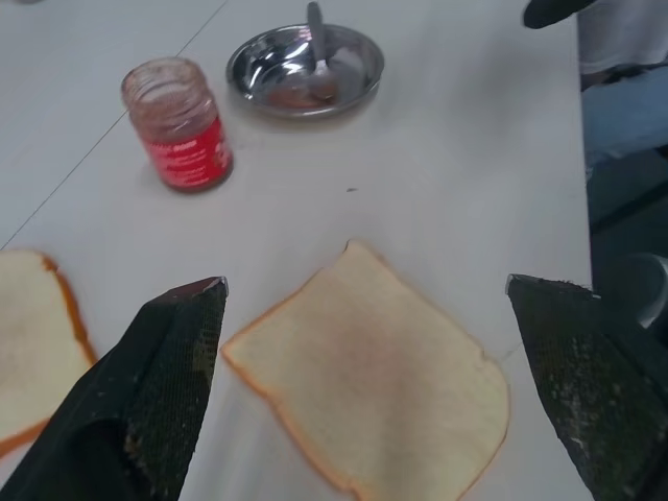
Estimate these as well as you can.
[request] Please report the distance between the lens and the jar @ (177, 124). Measure in centimetres.
[reply] approximately 26.0 centimetres
[request] Would you say the spoon @ (316, 41) sits under 79 centimetres away from the camera? Reply YES or NO.
[reply] YES
[request] what is the distance from camera to point (450, 28) minus the distance to point (109, 172)
Measure in centimetres.
[reply] approximately 10.7 centimetres
[request] Given the slice @ (370, 380) and point (352, 228), return the one farther from the camera.
[reply] point (352, 228)
[request] Compared with point (304, 132), is point (174, 45) closer to the camera? Reply YES or NO.
[reply] NO
[request] Tell me if point (212, 341) is farther away than point (408, 87). Reply YES or NO.
[reply] NO
[request] For the log: distance between the spoon @ (316, 41) and the slice @ (370, 380)? Measure in centimetres.
[reply] approximately 32.3 centimetres
